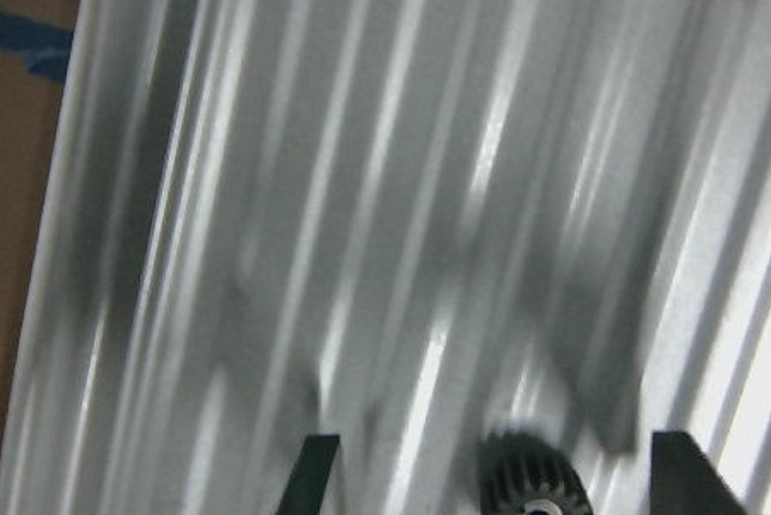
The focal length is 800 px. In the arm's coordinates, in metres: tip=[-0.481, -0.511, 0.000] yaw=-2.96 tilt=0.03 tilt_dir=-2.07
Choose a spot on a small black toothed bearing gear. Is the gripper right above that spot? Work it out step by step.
Small black toothed bearing gear: pixel (537, 510)
Spot straight below the gripper: (494, 472)
Offset right in the image ≈ 0.008 m
Offset up in the image ≈ -0.005 m
Image right, in the arm's axes = (cos(yaw), sin(yaw)) = (cos(-2.96), sin(-2.96)) = (-0.984, -0.181)
Image up, in the arm's axes = (-sin(yaw), cos(yaw)) = (0.181, -0.984)
Move = offset right * image right + offset up * image up = 0.008 * (-0.984, -0.181) + (-0.005) * (0.181, -0.984) = (-0.009, 0.003) m
New position = tip + move = (-0.481, -0.511) + (-0.009, 0.003) = (-0.490, -0.508) m
Distance to move = sqrt((-0.009)^2 + 0.003^2) = 0.009 m
Lined up (within 0.02 m)? 0.009 < 0.02, so yes
